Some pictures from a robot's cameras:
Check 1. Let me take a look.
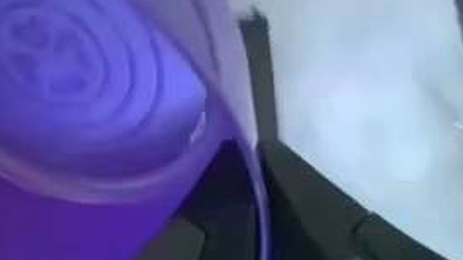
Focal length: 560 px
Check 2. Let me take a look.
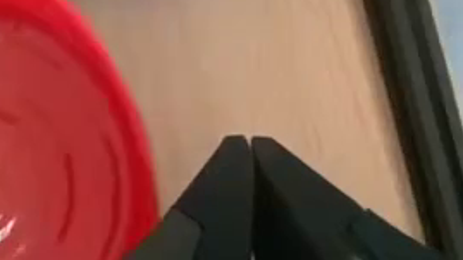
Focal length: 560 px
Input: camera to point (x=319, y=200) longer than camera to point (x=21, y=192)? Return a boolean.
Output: False
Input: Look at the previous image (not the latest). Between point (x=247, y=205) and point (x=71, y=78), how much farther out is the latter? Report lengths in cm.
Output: 5.8
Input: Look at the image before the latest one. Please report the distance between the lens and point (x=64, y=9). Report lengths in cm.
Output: 12.9
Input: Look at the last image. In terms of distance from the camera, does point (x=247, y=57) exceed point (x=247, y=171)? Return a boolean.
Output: True
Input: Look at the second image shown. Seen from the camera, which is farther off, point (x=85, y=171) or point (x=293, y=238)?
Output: point (x=85, y=171)
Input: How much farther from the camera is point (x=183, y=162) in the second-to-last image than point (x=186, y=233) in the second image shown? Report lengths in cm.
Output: 7.3
